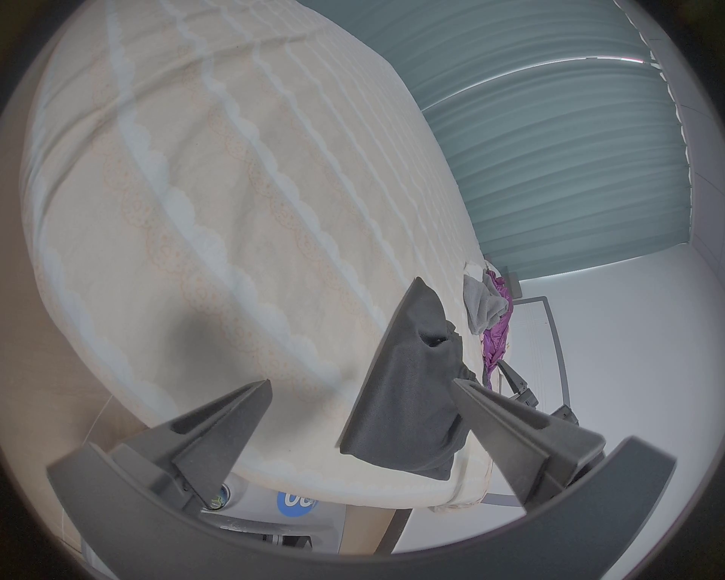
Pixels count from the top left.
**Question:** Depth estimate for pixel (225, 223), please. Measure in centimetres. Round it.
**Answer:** 10

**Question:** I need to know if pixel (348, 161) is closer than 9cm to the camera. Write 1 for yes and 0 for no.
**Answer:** 0

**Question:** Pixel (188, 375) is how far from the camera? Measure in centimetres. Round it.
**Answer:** 7

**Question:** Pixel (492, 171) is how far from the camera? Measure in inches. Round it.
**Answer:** 45

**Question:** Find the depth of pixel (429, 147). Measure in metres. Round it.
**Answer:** 0.65

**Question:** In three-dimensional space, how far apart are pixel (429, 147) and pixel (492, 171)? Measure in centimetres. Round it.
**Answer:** 93

